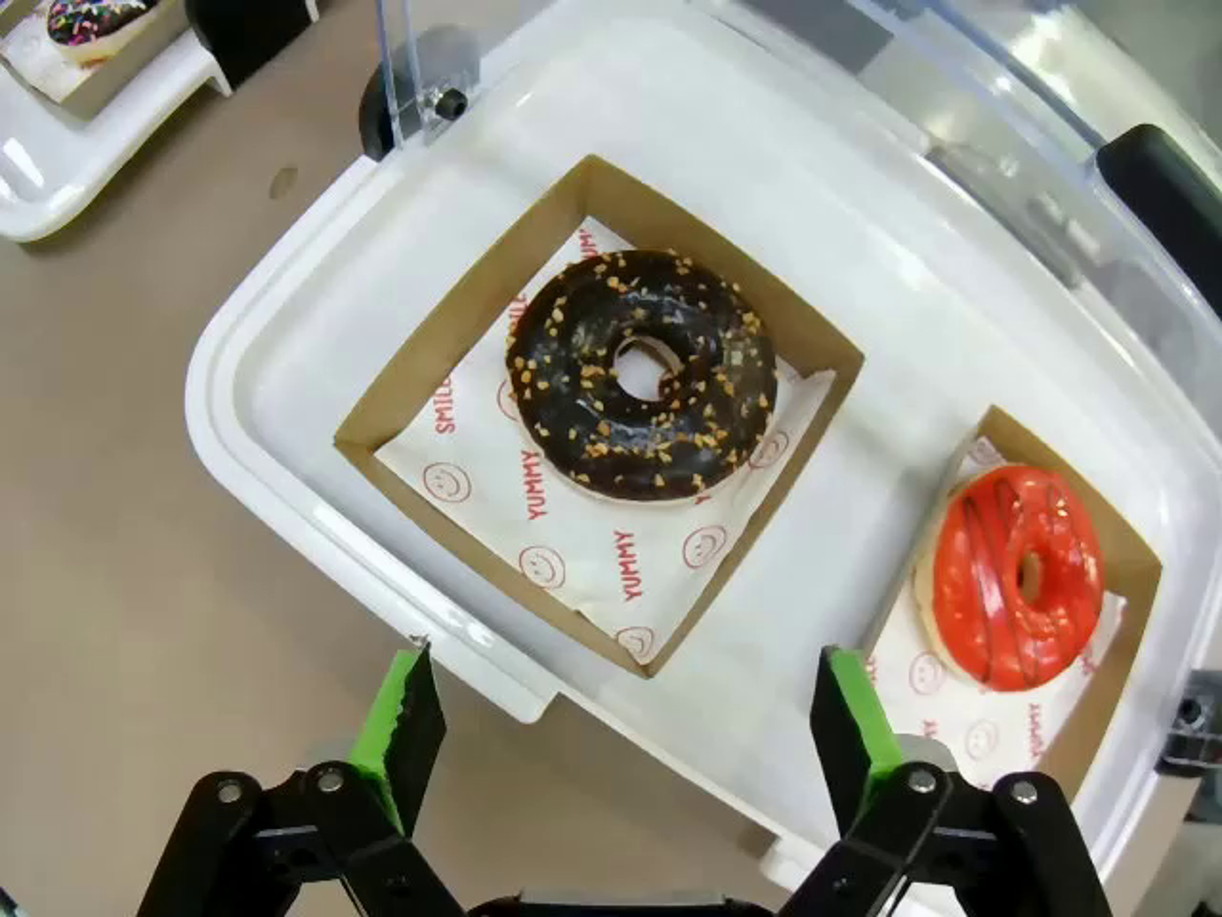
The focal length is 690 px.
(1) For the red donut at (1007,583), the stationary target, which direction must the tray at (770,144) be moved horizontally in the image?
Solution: right
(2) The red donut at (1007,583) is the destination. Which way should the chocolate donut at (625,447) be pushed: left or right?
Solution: right
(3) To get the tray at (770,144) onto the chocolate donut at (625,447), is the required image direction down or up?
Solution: down
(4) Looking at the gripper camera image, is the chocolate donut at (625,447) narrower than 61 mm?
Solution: No.
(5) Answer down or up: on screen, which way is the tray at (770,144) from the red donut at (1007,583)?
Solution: up
